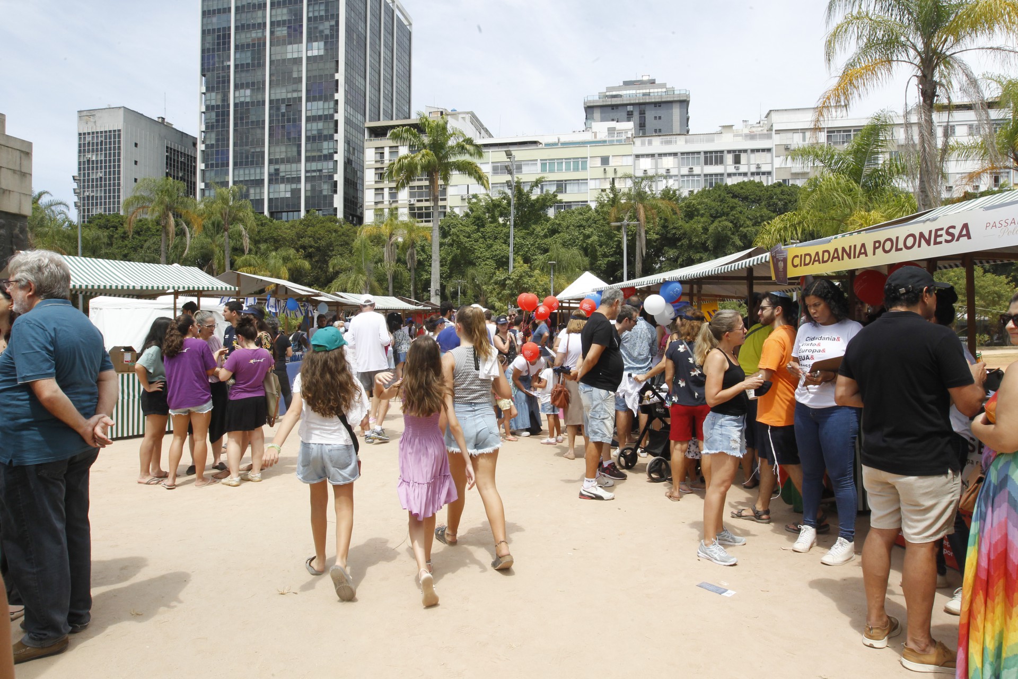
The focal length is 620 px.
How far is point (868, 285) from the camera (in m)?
5.27
